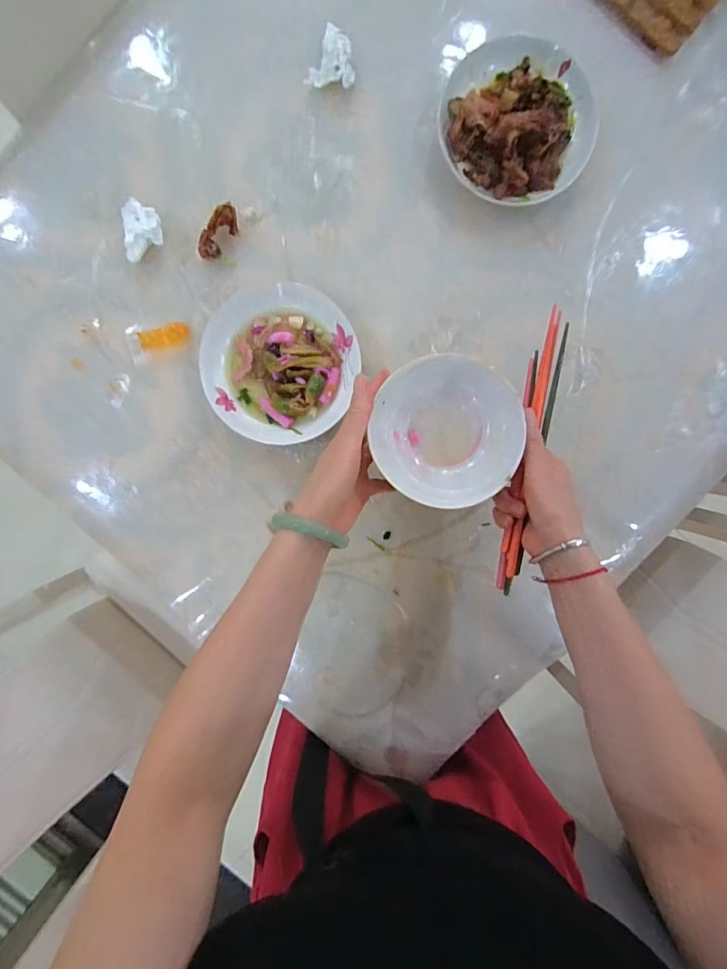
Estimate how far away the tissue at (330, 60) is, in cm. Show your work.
Endpoints: (329, 22), (329, 87)
Physical size ≈ 7.0 cm
Size in the image = 87 - 22 = 65 px
Focal length ≈ 450 px
Distance = focal length × physical size / size in the image = 450 × 7.0 / 65 = 48.5 cm
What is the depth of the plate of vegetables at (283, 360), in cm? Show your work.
Endpoints: (198, 364), (361, 364)
Physical size ≈ 18.1 cm
Size in the image = 361 - 198 = 163 px
Distance = focal length × physical size / size in the image = 450 × 18.1 / 163 = 50.0 cm
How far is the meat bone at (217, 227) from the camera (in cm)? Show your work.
Endpoints: (234, 205), (203, 260)
Physical size ≈ 6.8 cm
Size in the image = √((234 - 203)² + (260 - 205)²) = 63 px
Distance = focal length × physical size / size in the image = 450 × 6.8 / 63 = 48.6 cm
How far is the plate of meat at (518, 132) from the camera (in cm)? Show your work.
Endpoints: (518, 35), (518, 206)
Physical size ≈ 18.2 cm
Size in the image = 206 - 35 = 171 px
Distance = focal length × physical size / size in the image = 450 × 18.2 / 171 = 47.9 cm
